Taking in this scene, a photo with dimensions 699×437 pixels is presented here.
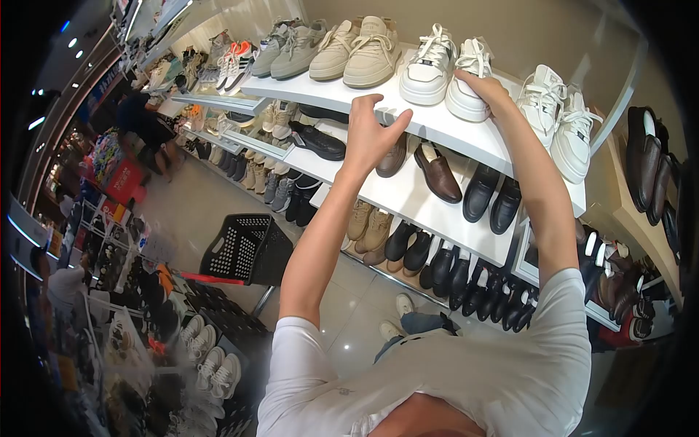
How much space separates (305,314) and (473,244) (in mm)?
580

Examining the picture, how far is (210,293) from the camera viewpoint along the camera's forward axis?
4.302ft

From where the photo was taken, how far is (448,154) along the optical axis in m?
0.72

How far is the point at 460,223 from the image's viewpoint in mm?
691

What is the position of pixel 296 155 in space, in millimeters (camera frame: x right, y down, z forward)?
(-239, -263, 930)

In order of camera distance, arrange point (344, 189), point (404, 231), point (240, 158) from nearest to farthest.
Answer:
point (344, 189), point (404, 231), point (240, 158)

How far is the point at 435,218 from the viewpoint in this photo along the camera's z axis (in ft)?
2.33

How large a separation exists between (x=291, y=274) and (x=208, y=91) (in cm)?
117.9

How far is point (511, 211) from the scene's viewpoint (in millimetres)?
618

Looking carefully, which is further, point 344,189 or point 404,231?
point 404,231

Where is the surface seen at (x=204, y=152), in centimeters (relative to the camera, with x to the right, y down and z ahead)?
(-145.4, -62.8, 180.5)

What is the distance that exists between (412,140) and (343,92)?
0.48 m

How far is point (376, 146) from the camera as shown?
300mm

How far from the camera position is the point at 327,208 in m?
0.32

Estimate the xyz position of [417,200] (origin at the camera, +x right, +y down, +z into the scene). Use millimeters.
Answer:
(228, -55, 756)

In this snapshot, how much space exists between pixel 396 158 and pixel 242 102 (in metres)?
0.65

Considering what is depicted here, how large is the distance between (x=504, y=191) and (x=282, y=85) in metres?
0.76

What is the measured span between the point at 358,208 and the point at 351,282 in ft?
2.39

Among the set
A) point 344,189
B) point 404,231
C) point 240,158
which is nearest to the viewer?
point 344,189

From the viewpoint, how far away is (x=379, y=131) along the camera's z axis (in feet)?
0.98

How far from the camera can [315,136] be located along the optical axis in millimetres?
836
